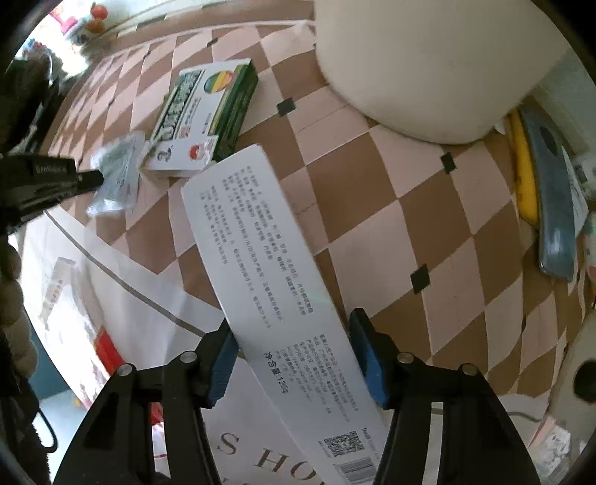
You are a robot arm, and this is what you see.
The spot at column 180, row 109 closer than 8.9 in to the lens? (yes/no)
Yes.
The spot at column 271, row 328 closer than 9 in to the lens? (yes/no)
Yes.
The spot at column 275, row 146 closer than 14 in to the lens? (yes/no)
Yes.
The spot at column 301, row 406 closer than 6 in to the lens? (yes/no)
Yes.
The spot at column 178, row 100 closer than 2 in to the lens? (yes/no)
No.
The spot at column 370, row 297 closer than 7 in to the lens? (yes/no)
Yes.
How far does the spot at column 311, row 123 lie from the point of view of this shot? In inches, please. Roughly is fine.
~5 in.
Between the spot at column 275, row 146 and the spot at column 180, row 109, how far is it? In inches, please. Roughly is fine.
~3 in.
